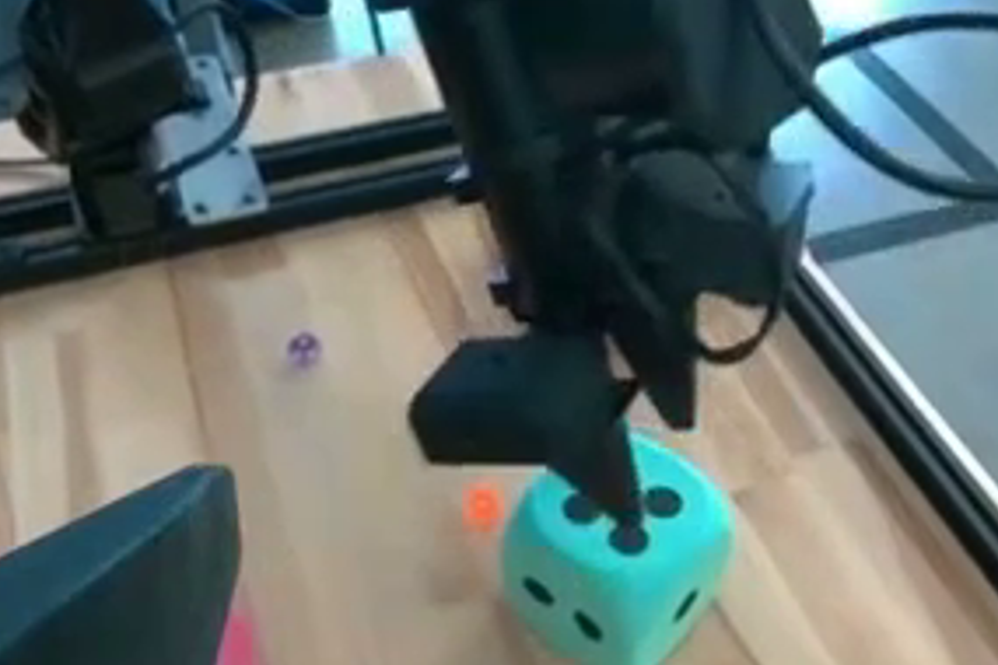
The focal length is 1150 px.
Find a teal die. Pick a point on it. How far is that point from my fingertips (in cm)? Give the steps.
Where the fingertips would meet: at (677, 525), depth ≈ 10.9 cm
Teal die: at (611, 586), depth ≈ 47.9 cm
Ahead = object depth − fingertip depth = 47.9 − 10.9 = 37.0 cm
Right of the fingertips ≈ 0.8 cm
Down from the fingertips ≈ 8.9 cm
Distance = √(ahead² + right² + down²) = √(37.0² + 0.8² + 8.9²) = 38.1 cm
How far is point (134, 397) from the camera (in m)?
0.64
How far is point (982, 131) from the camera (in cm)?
236.4
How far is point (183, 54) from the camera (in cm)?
63.5
